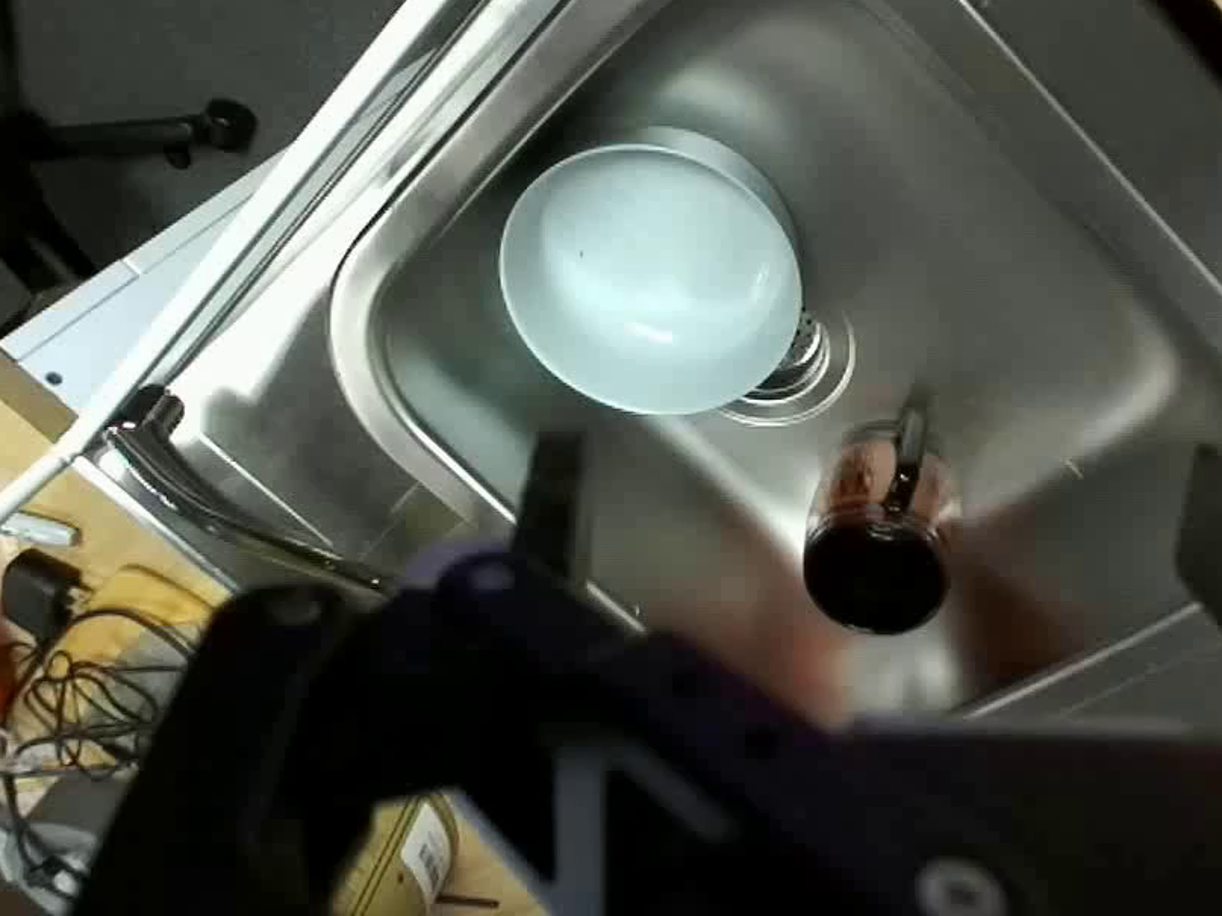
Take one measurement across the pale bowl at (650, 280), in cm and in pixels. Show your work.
Actual span ≈ 17.1 cm
Edge pixels: (614, 145), (688, 413)
Apparent span = √((688 − 614)² + (413 − 145)²) = 278 px
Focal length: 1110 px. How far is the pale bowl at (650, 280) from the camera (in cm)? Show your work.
Distance = focal length × actual span / apparent span = 1110 × 17.1 / 278 = 68.3 cm
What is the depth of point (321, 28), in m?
1.36
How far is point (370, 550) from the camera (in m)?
0.70
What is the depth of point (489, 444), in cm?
69.6
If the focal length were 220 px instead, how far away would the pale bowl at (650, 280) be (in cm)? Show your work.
Distance = focal length × actual span / apparent span = 220 × 17.1 / 278 = 13.5 cm
